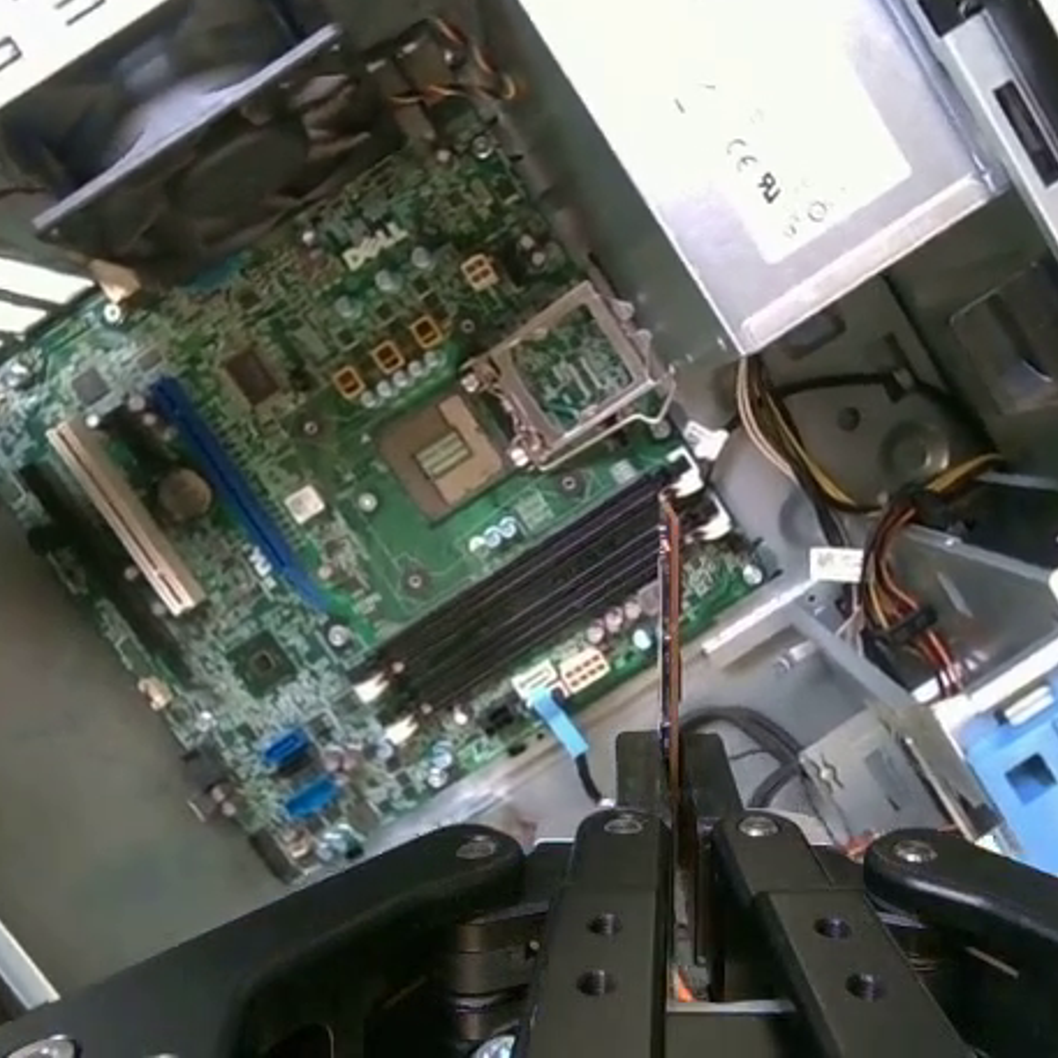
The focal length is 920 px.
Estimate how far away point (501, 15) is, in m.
0.248
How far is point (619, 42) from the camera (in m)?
0.222
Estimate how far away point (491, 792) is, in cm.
40.1
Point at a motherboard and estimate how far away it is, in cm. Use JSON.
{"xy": [343, 480], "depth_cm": 37.0}
